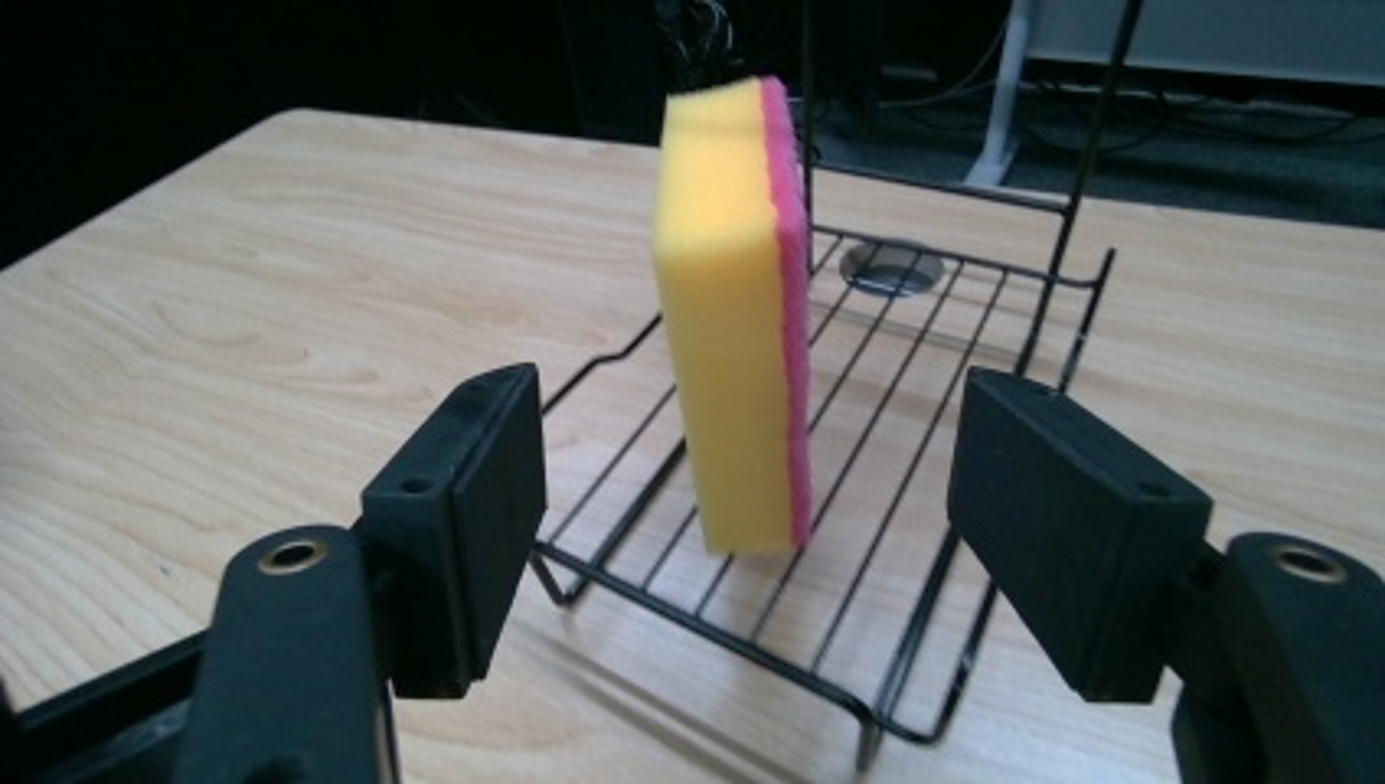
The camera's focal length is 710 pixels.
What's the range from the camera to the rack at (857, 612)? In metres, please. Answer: 0.226 m.
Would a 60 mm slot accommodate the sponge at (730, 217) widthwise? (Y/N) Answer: Y.
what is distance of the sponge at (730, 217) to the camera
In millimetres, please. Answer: 136 mm.
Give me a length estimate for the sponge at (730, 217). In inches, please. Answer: 4.9 in.
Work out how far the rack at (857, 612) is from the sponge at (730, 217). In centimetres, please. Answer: 14.5 cm.
